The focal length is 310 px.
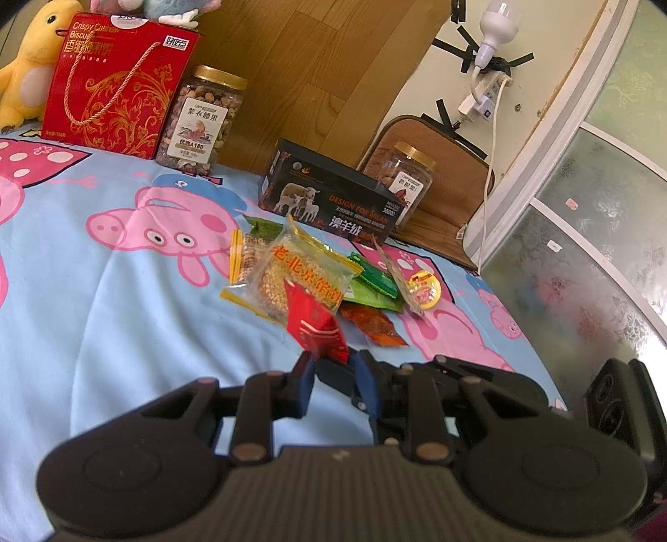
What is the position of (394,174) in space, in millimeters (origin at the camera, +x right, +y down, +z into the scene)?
(103, -215, 565)

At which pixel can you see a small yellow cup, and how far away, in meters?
(425,289), 0.409 meters

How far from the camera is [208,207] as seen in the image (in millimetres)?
344

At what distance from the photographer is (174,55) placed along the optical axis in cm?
28.3

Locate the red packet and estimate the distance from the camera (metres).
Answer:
(315, 323), 0.157 metres

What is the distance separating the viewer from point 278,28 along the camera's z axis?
40.0cm

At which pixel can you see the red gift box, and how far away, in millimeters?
(112,84), 267 millimeters

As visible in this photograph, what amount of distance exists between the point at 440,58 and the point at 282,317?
639 millimetres

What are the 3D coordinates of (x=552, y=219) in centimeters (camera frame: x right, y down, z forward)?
(54.6, -17.1, 65.3)

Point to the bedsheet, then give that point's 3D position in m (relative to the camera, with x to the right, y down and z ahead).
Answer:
(124,333), at (-0.144, 0.032, 0.170)

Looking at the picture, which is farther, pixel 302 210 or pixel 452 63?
pixel 452 63

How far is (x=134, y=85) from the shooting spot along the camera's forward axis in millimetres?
286

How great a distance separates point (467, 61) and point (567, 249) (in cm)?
50.4

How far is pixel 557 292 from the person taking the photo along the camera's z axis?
24.37 inches

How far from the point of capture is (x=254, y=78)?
1.504 ft

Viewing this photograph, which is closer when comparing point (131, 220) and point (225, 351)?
point (225, 351)

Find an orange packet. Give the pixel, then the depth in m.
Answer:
(372, 325), 0.298 m

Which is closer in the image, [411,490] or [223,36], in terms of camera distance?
[411,490]

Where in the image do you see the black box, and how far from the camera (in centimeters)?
(333, 200), 43.4 centimeters

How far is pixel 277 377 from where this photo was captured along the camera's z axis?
0.098 metres

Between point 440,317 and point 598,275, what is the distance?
462 mm

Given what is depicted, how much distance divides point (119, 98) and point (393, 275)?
17.69 inches

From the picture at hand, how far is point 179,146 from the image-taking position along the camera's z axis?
36.8 cm
